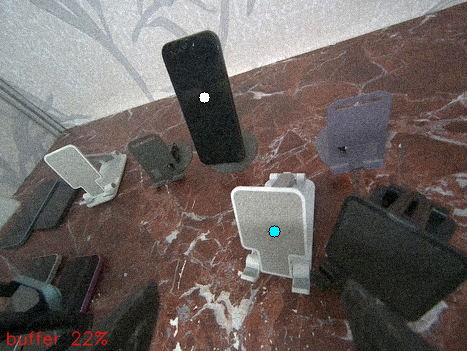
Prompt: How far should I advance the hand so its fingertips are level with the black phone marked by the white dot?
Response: Estimated 194 mm.

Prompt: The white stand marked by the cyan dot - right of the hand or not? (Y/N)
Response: Y

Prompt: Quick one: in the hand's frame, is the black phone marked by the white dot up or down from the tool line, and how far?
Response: That's 60 mm up, gripper frame.

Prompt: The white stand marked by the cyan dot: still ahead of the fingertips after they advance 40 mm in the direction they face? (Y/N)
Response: Y

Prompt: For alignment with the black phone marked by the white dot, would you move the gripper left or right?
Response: I'm going with left.

